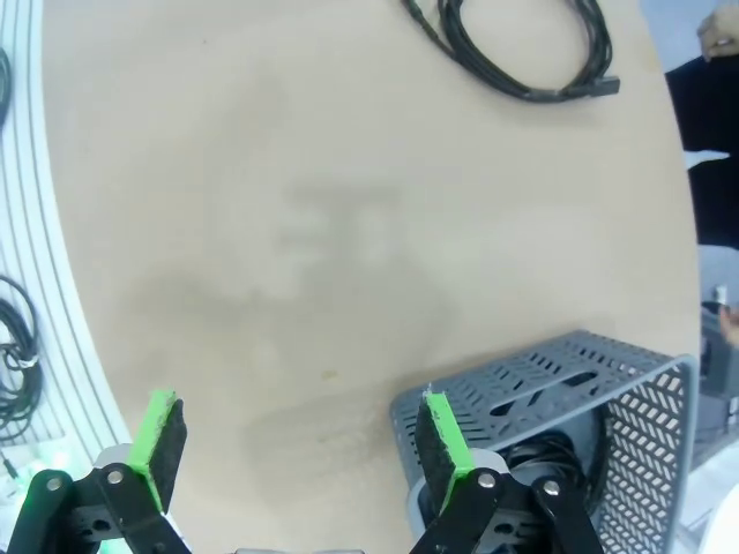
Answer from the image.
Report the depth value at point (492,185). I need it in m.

Estimated at 0.323 meters.

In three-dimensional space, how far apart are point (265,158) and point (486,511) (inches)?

Looks like 11.0 inches.

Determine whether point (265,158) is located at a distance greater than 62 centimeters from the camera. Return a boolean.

false

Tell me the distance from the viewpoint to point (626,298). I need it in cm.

Estimated at 35.6 centimeters.

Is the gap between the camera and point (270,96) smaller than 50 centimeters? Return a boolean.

true

